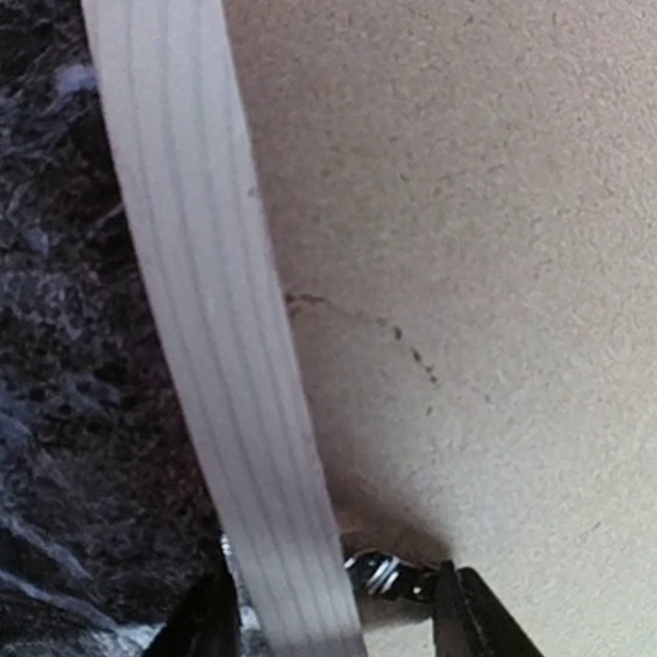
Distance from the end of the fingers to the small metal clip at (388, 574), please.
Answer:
roughly 1.0 cm
